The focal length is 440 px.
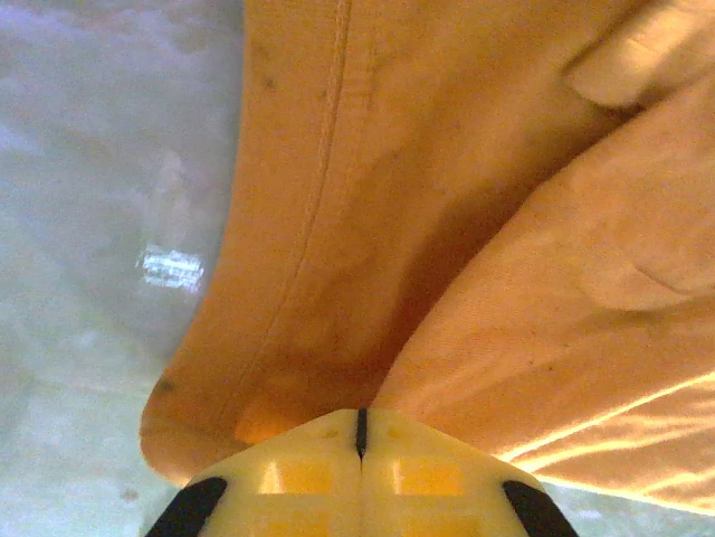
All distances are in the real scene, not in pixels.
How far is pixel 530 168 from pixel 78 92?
10.5 cm

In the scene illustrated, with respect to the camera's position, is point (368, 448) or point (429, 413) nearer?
point (368, 448)

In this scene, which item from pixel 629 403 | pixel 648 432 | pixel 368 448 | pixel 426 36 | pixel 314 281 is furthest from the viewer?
pixel 648 432

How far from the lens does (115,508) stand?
0.16 meters

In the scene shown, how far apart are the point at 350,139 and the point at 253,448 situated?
0.226 ft

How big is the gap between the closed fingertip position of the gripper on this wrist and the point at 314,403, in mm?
39

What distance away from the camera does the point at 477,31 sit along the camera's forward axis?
0.310ft

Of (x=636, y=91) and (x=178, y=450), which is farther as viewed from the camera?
(x=178, y=450)

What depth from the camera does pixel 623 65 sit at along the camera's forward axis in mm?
99

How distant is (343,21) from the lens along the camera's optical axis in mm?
90

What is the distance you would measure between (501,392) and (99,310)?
0.387 ft

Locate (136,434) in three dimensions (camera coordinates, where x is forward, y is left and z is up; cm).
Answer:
(14.1, 7.2, -5.4)

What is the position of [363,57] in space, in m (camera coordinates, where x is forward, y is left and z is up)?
(0.094, -0.001, 0.045)

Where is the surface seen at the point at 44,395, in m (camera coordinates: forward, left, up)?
(0.127, 0.092, -0.037)

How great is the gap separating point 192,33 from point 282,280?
0.197ft

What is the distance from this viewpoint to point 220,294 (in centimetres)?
11.8

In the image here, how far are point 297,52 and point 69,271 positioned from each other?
77 millimetres

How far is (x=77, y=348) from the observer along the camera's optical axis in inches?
4.76

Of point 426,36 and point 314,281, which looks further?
point 314,281

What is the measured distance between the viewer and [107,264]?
0.360 ft

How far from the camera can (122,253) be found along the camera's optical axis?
0.357 ft

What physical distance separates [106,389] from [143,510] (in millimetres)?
62

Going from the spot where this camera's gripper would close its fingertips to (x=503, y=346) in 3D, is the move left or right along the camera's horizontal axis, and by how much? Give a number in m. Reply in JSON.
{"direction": "right", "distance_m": 0.042}

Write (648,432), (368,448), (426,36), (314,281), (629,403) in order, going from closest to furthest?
1. (368,448)
2. (426,36)
3. (314,281)
4. (629,403)
5. (648,432)

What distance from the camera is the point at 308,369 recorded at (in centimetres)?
12.9

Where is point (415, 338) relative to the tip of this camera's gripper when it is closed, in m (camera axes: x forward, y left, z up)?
(0.025, -0.015, 0.011)

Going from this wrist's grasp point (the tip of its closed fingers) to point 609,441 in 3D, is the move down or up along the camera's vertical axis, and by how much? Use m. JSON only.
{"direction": "down", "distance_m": 0.039}
